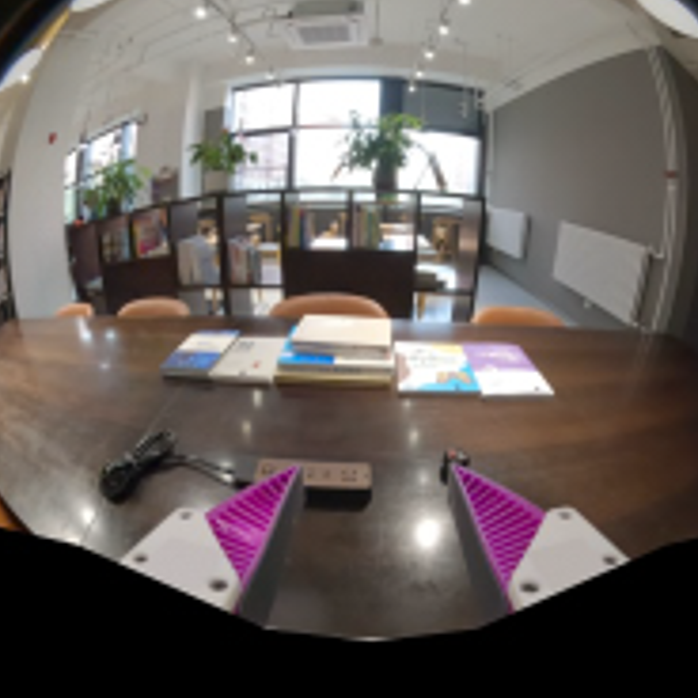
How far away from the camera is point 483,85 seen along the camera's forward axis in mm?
4327

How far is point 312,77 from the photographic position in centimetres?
486.0

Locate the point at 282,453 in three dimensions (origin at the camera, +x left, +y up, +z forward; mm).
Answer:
(121, -187, 570)

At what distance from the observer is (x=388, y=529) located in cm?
42.8

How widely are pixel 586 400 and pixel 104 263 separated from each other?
2954 millimetres

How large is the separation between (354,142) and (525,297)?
11.643 ft

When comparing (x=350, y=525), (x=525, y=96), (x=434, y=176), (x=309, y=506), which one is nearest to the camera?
(x=350, y=525)

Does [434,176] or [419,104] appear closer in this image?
[434,176]

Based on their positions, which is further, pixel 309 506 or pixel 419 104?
pixel 419 104

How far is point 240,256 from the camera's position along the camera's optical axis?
1.97 meters

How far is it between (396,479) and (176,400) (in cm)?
52.9

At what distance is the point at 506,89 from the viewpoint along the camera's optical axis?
378.4 cm

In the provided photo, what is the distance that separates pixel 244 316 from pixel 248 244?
101.4 cm

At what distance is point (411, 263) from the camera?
1814 mm

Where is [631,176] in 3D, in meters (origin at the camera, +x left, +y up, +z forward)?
(-2.587, 1.600, 1.852)

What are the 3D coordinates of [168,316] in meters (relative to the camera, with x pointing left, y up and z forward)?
(0.731, 0.125, 1.196)

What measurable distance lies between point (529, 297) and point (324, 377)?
173.12 inches

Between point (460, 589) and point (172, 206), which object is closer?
point (460, 589)

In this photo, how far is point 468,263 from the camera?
6.668 feet

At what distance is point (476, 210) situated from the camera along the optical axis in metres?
1.86

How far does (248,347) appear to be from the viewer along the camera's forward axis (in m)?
0.92

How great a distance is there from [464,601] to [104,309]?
9.777 ft

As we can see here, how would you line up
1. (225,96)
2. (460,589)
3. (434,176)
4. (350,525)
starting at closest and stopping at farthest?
(460,589) < (350,525) < (434,176) < (225,96)
